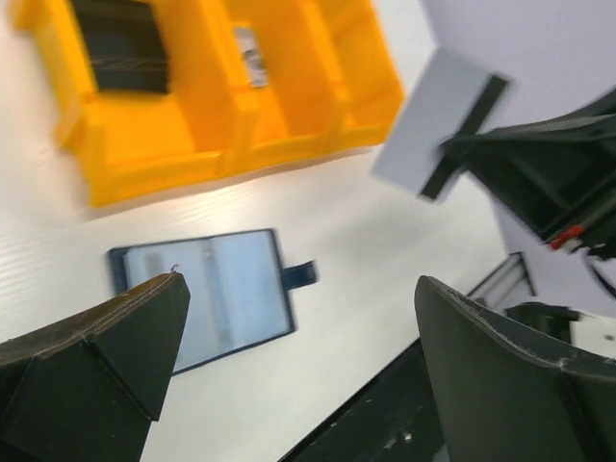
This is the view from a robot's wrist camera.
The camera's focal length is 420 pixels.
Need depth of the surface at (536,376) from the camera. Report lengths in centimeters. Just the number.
6.6
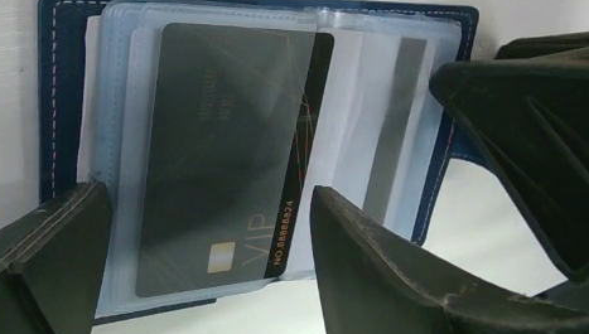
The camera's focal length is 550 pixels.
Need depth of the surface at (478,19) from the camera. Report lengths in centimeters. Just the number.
21.7
